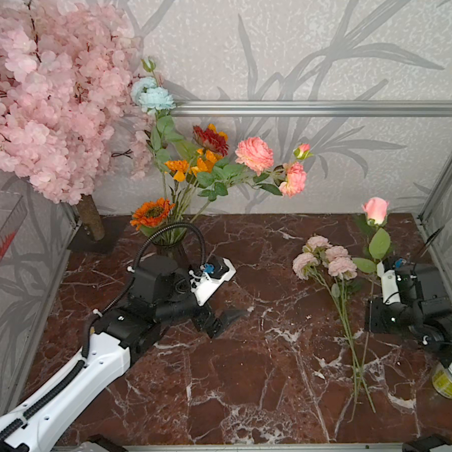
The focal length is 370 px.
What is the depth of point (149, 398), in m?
0.862
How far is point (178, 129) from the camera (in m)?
1.038
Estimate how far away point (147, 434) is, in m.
0.813
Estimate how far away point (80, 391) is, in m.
0.478
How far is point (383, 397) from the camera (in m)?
0.861
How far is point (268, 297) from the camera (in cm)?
103.5
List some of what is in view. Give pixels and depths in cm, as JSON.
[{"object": "dark glass vase", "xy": [165, 256], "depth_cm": 63.7}, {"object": "pink cherry blossom tree", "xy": [68, 121], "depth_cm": 80.7}]
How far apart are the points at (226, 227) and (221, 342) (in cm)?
40.1
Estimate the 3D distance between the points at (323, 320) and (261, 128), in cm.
55.4
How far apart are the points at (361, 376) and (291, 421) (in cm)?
20.2
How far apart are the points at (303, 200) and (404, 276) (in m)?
0.665
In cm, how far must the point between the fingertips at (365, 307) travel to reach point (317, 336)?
19.8
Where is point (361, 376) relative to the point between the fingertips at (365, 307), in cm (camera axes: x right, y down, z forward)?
2.0, 17.8, 8.6
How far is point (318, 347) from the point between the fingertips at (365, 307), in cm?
19.9
